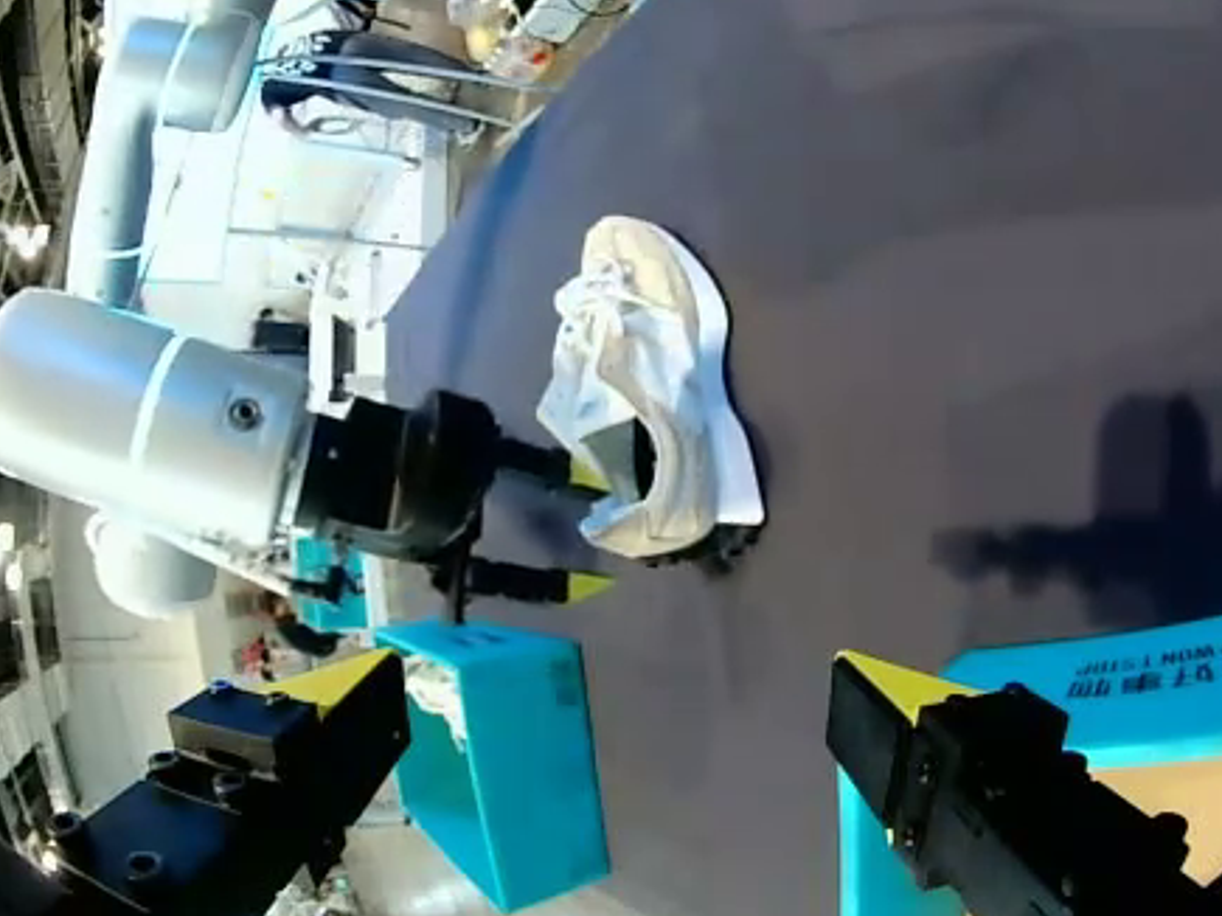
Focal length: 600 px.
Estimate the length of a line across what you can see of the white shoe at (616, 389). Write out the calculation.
Actual size ~ 13.6 cm
Opposite edges: (541, 403), (724, 370)
Size in the image = sqrt((724 - 541)**2 + (403 - 370)**2) = 186 px
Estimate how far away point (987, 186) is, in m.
0.273
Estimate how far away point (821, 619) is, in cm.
36.9
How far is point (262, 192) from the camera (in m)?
3.346
